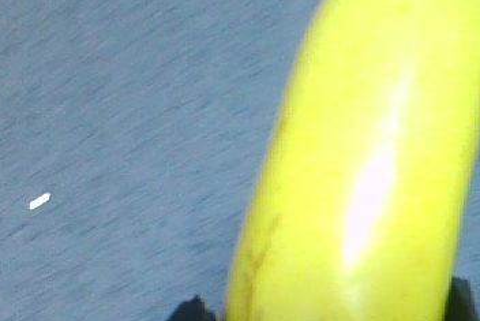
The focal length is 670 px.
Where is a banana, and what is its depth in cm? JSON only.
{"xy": [342, 265], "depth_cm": 10.2}
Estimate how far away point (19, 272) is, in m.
0.309
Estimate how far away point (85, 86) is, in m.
0.374
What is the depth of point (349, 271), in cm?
10.2
